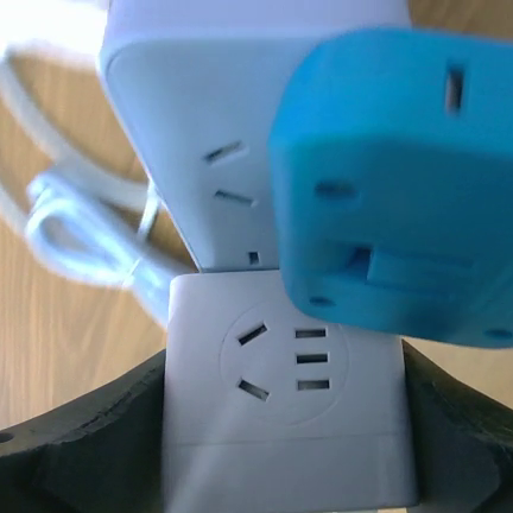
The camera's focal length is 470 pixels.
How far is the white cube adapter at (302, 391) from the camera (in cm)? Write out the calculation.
Physical size ≈ 5.7 cm
Edges: (165, 398), (404, 386)
Size in the image = √((404 − 165)² + (398 − 386)²) = 239 px
Depth = focal length × physical size ÷ size in the image = 470 × 5.7 ÷ 239 = 11.2 cm
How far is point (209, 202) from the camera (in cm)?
9.7
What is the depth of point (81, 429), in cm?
8.0
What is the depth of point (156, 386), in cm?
10.9
